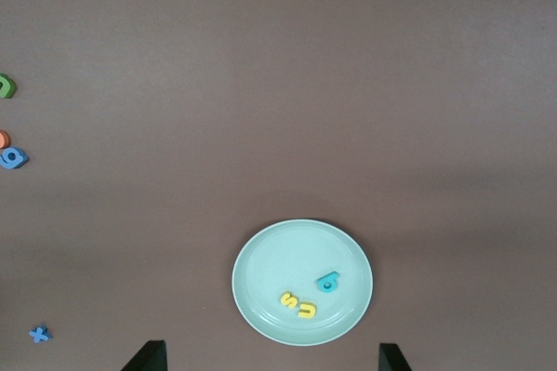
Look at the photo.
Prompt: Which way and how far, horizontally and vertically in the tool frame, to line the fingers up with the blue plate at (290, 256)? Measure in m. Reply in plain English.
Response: In the tool frame, pointing the fingers straight at the blue plate at (290, 256) calls for a shift of 0.001 m to the right and 0.033 m down.

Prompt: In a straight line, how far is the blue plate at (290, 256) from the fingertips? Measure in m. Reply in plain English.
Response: The blue plate is located 0.352 m from the end effector's fingertips.

